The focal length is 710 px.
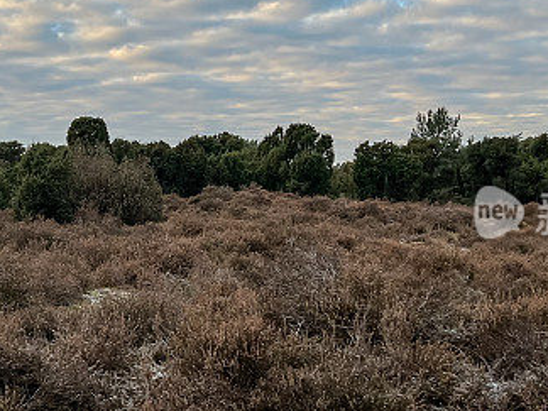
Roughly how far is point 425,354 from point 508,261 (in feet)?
23.9

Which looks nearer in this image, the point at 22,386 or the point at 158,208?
the point at 22,386

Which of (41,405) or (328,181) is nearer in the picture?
(41,405)

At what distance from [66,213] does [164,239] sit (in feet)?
20.7

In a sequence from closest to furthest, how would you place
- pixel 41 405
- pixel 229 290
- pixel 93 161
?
pixel 41 405
pixel 229 290
pixel 93 161

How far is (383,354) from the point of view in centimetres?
588

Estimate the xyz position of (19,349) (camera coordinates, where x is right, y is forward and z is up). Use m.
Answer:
(-2.03, 5.40, -1.15)

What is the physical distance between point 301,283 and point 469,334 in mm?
1647

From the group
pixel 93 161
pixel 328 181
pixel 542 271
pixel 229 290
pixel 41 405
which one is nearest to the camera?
pixel 41 405

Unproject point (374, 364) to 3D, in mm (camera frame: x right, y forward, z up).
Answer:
(703, 5245, -1152)

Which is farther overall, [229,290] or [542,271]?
[542,271]

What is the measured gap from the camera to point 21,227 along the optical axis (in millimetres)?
14587

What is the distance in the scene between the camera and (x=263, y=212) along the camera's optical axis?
23.8 m

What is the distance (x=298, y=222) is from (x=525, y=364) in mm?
14286

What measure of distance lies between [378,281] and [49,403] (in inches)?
142

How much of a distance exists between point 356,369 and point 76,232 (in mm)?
11866

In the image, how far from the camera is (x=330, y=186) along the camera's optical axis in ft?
138

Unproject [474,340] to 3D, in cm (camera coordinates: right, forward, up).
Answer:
(178, 672, -123)

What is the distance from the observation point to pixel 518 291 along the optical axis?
980cm

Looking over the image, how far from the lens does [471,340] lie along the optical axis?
6749mm

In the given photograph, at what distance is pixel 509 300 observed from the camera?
8035 millimetres

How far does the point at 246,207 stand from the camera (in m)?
25.3

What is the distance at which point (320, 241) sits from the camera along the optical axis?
1405 cm
